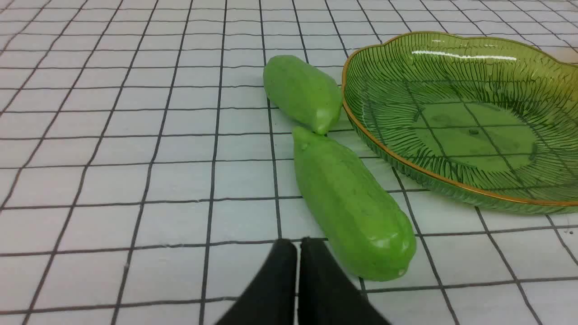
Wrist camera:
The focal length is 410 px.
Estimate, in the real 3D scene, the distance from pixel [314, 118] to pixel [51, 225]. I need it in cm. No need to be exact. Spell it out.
twenty centimetres
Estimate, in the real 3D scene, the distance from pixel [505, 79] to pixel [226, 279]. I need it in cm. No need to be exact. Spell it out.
thirty-five centimetres
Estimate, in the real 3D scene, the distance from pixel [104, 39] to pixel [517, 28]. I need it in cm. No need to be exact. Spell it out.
fifty-three centimetres
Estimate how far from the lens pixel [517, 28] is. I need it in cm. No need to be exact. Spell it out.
fifty-five centimetres
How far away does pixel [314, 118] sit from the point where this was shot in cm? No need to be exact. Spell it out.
thirty-one centimetres
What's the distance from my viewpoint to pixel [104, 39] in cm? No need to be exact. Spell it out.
forty-eight centimetres
